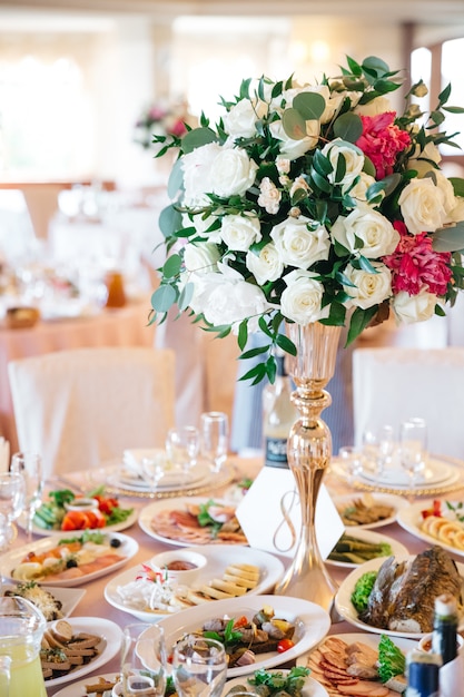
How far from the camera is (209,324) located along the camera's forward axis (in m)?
1.58

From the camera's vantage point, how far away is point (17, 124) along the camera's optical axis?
14781 mm

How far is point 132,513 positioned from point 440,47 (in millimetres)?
12327

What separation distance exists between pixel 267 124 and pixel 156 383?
1.54 metres

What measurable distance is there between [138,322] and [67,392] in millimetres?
1589

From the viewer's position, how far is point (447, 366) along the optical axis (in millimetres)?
2941

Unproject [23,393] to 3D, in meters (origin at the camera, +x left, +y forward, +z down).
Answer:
(0.64, 2.81, 0.14)

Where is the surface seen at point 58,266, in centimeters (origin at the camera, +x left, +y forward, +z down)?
(99, 525, -47)

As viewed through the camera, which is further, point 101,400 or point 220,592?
point 101,400

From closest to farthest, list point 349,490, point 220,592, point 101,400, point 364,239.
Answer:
1. point 364,239
2. point 220,592
3. point 349,490
4. point 101,400

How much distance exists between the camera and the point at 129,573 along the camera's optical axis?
5.67 ft

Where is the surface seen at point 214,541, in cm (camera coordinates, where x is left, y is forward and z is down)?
(4, 195, 41)

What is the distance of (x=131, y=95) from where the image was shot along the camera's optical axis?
44.4 ft

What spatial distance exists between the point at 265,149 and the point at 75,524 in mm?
1002

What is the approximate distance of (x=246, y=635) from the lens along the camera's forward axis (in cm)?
141

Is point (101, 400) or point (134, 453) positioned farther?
point (101, 400)

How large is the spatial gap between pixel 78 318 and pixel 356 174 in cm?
301

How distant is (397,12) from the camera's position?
1259 centimetres

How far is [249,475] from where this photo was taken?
2373 millimetres

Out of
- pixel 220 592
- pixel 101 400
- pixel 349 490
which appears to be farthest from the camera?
pixel 101 400

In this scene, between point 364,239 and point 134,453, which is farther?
point 134,453

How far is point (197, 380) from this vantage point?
15.9ft

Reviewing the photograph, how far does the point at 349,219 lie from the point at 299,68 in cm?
1296
